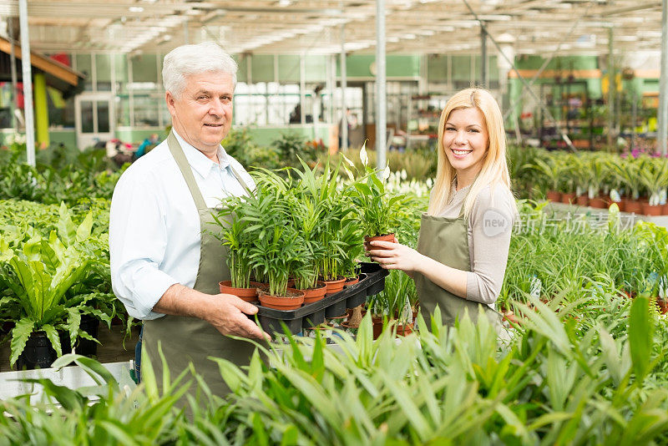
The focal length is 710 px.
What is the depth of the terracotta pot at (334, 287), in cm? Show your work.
Endpoints: (325, 286), (346, 280)
Actual span ≈ 6.2 cm
Span in the image = sqrt((346 - 325)^2 + (286 - 280)^2) = 22 px
Depth = focal length * actual span / span in the image = 710 * 6.2 / 22 = 200.1 cm
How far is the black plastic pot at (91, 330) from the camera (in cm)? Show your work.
Endpoints: (92, 316), (85, 356)
Actual span ≈ 18.7 cm
Span in the image = sqrt((92 - 85)^2 + (356 - 316)^2) = 41 px
Depth = focal length * actual span / span in the image = 710 * 18.7 / 41 = 323.8 cm
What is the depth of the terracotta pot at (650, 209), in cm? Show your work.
Endpoints: (641, 207), (662, 211)
Actual span ≈ 18.7 cm
Span in the image = sqrt((662 - 641)^2 + (211 - 207)^2) = 21 px
Depth = focal length * actual span / span in the image = 710 * 18.7 / 21 = 632.2 cm
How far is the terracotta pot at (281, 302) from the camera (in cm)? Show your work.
Endpoints: (258, 300), (304, 299)
Actual span ≈ 12.1 cm
Span in the image = sqrt((304 - 258)^2 + (300 - 299)^2) = 46 px
Depth = focal length * actual span / span in the image = 710 * 12.1 / 46 = 186.8 cm
